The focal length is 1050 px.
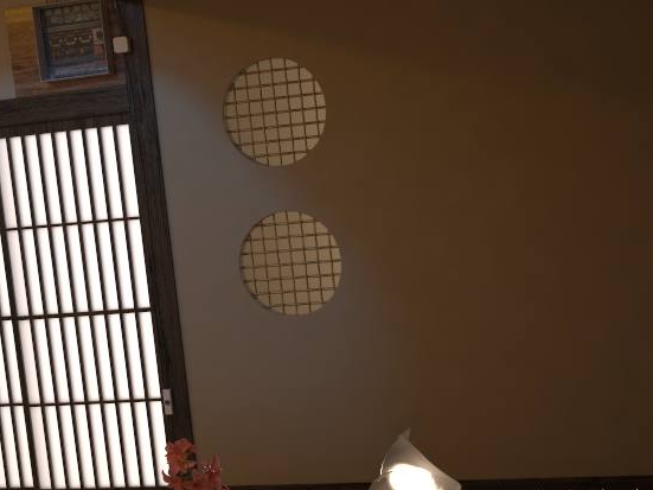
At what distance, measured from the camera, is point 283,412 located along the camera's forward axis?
4232 mm

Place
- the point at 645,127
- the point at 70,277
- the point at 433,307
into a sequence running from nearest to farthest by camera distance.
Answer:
the point at 645,127
the point at 433,307
the point at 70,277

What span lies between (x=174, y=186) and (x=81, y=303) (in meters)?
2.30

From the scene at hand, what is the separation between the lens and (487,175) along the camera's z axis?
12.9ft

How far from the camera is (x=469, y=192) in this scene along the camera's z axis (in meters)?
3.95

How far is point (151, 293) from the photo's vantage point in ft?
14.3

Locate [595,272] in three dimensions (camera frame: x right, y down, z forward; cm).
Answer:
(100, 10, 386)

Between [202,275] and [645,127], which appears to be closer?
[645,127]

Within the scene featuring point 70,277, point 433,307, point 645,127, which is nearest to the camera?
point 645,127

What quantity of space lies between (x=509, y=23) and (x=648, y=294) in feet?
3.68

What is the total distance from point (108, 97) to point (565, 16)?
1.83 meters

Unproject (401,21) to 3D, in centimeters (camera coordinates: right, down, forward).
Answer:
(28, -84, 396)

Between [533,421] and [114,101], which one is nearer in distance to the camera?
[533,421]

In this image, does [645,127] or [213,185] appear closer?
[645,127]

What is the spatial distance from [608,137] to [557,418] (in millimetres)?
1071

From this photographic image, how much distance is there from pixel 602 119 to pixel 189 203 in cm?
165

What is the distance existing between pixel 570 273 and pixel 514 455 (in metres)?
0.74

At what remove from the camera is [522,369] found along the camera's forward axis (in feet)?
13.0

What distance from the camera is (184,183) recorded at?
167 inches

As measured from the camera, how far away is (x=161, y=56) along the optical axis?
4221 millimetres

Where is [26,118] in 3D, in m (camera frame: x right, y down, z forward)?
(-1.23, -0.52, 4.39)

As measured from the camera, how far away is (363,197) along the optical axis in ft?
13.3

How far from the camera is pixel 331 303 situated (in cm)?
414
